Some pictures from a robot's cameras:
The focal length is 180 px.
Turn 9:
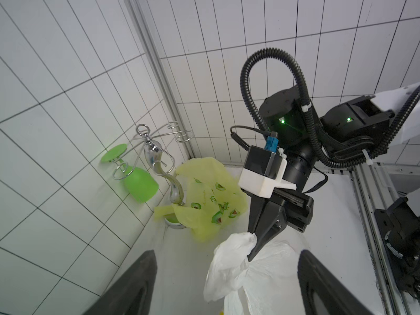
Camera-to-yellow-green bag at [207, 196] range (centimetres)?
57.9

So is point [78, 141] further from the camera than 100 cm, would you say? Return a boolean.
false

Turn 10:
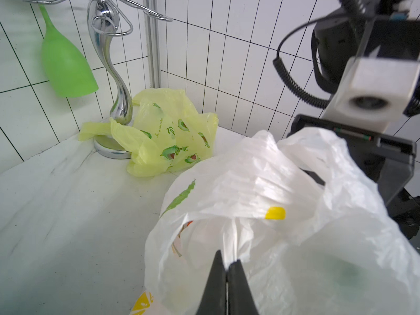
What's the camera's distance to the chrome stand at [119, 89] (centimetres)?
43.3

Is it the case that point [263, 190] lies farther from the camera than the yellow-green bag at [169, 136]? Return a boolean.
false

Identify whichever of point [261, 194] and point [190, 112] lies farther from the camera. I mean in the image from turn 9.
point [190, 112]

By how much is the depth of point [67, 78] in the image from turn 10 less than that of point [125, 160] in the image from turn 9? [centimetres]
20.1

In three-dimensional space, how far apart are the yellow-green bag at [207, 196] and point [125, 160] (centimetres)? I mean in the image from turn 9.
28.6

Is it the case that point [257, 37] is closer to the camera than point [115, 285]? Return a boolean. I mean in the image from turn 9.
false

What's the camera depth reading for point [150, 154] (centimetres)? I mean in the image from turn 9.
50.1

